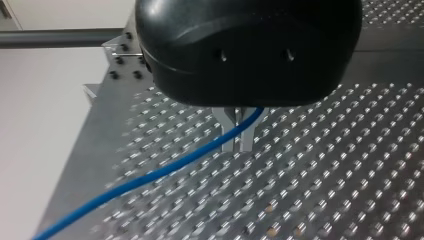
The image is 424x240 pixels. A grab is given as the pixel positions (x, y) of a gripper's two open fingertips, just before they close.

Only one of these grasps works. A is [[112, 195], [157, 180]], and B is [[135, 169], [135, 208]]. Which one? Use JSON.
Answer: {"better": "B", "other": "too_narrow"}

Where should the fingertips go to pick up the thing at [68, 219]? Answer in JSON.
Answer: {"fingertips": [[138, 172], [139, 202]]}

